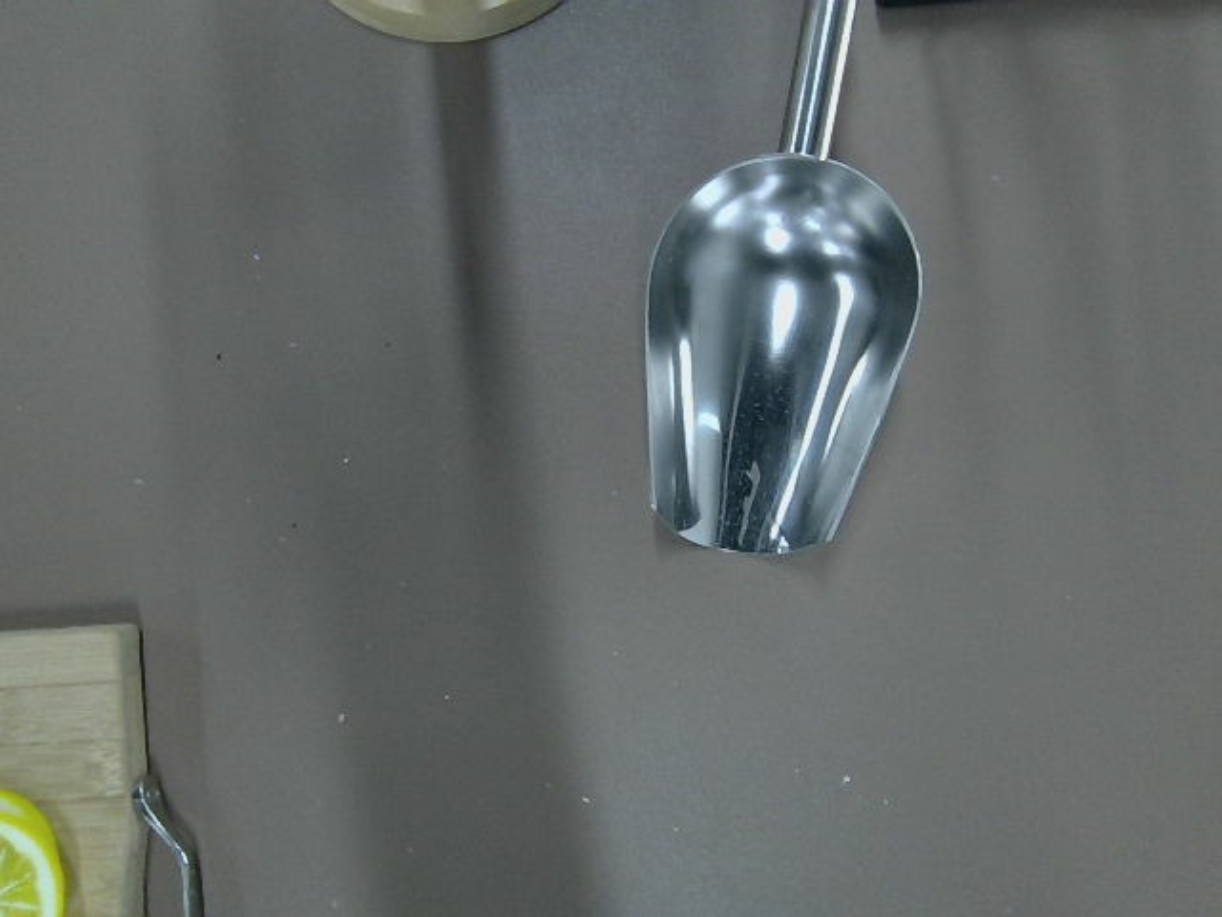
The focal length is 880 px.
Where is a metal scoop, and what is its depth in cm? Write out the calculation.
Pixel: (787, 266)
Endpoints: (652, 277), (919, 277)
Span in pixels = 919 - 652 = 267 px
Actual span: about 9.6 cm
Distance = focal length * actual span / span in pixels = 880 * 9.6 / 267 = 31.6 cm
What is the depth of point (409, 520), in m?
0.358
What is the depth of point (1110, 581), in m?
0.350
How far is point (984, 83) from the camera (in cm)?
35.9
